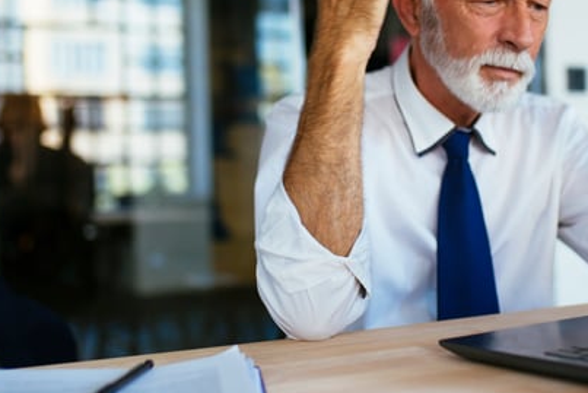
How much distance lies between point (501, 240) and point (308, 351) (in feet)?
2.38

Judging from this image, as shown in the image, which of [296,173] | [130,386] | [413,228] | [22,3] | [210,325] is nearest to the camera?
[130,386]

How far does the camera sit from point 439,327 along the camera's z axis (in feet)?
3.59

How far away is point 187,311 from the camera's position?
666 cm

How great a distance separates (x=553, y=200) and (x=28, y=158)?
5.90m

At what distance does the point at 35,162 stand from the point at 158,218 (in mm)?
1269

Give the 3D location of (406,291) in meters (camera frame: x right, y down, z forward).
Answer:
(0.21, 0.18, 1.54)

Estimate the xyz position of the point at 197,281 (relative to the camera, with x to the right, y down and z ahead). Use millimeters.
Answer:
(-861, 762, 7615)

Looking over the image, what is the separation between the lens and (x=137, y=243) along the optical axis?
24.9 feet

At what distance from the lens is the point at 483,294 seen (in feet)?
4.54

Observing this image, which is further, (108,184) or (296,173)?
(108,184)

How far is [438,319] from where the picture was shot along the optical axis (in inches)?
56.0

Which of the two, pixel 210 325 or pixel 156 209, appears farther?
pixel 156 209

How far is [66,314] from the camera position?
640 cm

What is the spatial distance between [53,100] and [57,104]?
0.08 m

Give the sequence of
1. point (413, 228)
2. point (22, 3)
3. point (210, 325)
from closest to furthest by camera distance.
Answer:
point (413, 228), point (210, 325), point (22, 3)

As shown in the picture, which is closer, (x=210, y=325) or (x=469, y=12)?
(x=469, y=12)

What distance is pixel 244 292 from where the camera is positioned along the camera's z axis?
7.16 metres

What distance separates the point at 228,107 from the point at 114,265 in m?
2.07

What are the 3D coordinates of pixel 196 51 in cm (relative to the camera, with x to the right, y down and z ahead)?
(-100, -149, 859)

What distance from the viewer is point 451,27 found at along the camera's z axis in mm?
1630

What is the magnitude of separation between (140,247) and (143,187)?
619 mm

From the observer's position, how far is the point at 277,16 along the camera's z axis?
29.8ft
